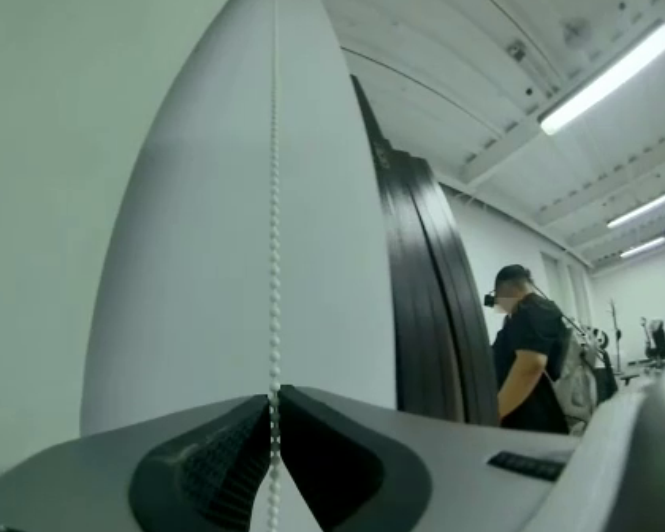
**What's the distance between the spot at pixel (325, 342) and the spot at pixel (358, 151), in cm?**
It comes to 21.0 centimeters.

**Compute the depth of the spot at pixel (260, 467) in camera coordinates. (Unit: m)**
Roughly 0.081 meters.

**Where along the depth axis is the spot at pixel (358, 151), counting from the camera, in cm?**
26.3 centimeters.

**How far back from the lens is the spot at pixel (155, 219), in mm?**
It's 145 millimeters away.

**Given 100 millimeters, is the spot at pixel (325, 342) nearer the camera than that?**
no

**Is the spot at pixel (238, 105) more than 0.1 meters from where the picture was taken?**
yes

